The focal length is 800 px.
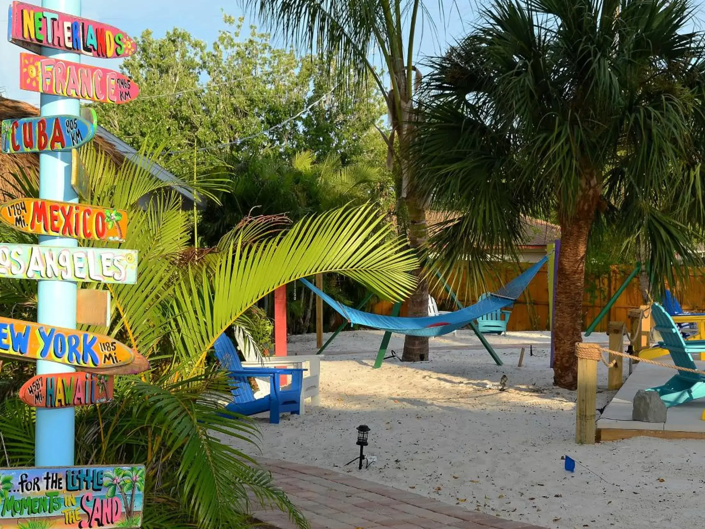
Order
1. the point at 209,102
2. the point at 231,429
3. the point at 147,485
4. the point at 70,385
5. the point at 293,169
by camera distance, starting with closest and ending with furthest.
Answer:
1. the point at 70,385
2. the point at 147,485
3. the point at 231,429
4. the point at 293,169
5. the point at 209,102

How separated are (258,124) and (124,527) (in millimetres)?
28736

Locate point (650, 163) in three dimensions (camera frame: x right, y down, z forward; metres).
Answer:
(2.77, -0.94, 7.45)

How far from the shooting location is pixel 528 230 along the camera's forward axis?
18146mm

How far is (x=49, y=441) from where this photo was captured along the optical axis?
2.83 m

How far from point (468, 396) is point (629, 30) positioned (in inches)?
162

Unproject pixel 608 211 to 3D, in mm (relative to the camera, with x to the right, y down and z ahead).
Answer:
(2833, -582, 8852)

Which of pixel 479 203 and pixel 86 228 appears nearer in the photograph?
pixel 86 228

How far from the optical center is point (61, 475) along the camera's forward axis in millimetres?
2753

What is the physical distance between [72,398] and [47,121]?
0.95 metres

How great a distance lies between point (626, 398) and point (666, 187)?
2122 millimetres

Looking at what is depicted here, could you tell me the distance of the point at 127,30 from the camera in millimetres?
3080

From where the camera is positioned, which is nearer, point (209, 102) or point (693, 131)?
point (693, 131)

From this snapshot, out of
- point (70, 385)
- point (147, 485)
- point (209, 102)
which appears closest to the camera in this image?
point (70, 385)

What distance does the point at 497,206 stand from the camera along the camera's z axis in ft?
26.9

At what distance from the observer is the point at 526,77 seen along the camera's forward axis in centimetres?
761

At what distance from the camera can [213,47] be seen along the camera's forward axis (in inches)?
1313

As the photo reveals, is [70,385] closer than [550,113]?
Yes

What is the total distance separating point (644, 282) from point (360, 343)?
219 inches

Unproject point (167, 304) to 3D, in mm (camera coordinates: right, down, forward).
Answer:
(-892, 192, 3850)

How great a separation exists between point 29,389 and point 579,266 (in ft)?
22.6

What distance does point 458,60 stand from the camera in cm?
876

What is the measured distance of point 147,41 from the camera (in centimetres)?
3298
